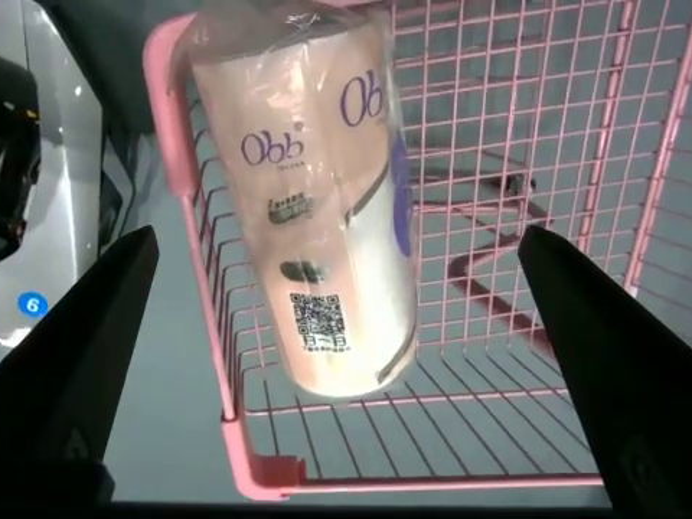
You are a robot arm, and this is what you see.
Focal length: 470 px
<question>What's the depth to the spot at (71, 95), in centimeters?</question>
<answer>Approximately 66.4 centimeters.</answer>
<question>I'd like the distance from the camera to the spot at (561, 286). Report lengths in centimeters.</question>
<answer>Approximately 11.5 centimeters.</answer>
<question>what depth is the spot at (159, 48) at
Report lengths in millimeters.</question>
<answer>Approximately 202 millimeters.</answer>
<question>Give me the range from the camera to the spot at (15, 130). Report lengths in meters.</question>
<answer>Approximately 0.634 meters.</answer>
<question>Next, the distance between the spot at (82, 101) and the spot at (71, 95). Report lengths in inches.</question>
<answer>Approximately 0.7 inches.</answer>
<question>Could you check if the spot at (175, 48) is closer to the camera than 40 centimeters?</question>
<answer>Yes.</answer>
